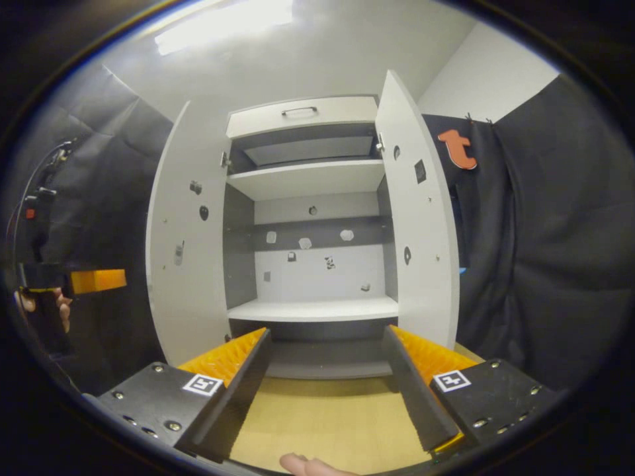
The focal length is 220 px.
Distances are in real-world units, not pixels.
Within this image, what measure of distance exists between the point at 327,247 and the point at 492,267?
766mm

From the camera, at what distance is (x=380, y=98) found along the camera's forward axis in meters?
0.502

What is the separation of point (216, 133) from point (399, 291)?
25.31 inches

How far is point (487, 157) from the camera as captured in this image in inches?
29.07

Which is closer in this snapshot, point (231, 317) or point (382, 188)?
point (231, 317)

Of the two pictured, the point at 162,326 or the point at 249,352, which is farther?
the point at 162,326

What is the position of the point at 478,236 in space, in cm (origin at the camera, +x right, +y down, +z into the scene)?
(71.2, -1.4, 74.3)

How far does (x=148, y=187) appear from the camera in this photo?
0.699 m

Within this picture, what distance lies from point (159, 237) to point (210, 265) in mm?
178

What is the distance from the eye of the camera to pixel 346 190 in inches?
28.21

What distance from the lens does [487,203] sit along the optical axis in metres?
0.735

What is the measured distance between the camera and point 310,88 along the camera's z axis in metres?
1.421

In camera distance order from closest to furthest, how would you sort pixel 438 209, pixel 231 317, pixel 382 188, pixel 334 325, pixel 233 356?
pixel 233 356, pixel 438 209, pixel 231 317, pixel 382 188, pixel 334 325

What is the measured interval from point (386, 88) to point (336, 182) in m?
0.358

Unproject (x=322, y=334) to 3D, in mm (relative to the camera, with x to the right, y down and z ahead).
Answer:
(16, 408, 713)

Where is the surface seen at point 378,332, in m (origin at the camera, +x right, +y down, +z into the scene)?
(0.228, 0.406, 0.709)

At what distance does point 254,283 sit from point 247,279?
0.061 meters

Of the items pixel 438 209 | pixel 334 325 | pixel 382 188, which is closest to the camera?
pixel 438 209

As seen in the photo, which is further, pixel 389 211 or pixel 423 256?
pixel 389 211

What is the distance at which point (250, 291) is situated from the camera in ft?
2.236

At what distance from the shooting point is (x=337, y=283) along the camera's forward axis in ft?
2.393

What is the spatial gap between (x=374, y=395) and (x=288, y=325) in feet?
1.377

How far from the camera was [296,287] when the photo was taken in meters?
0.738
